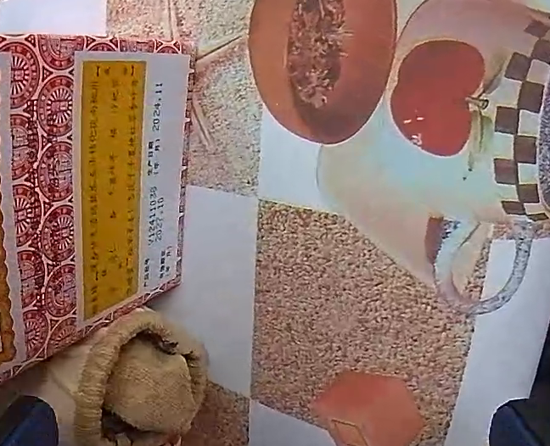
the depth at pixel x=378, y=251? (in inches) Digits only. 5.5
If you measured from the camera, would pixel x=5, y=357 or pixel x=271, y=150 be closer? pixel x=5, y=357
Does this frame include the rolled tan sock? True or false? true
